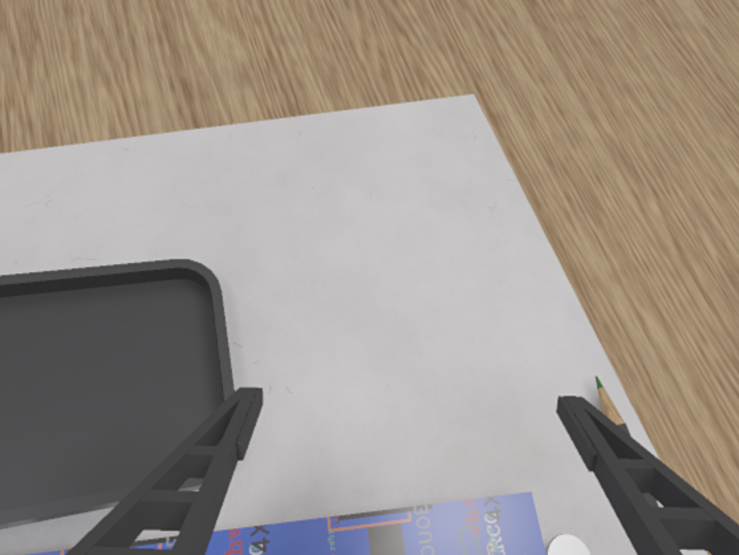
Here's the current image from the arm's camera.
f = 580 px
The distance between the lens and the surface at (597, 86) is 1.33 m.
Between the surface at (73, 140) and the tray at pixel (67, 388), the one closer to the camera is the tray at pixel (67, 388).
Between the surface at (689, 98) and the surface at (356, 319), the greater distance from the camera belongs to the surface at (689, 98).
Measured from the camera, the surface at (37, 345) is 0.22 m away.
Of the surface at (151, 214) and the surface at (374, 60), the lower depth value goes to the surface at (151, 214).
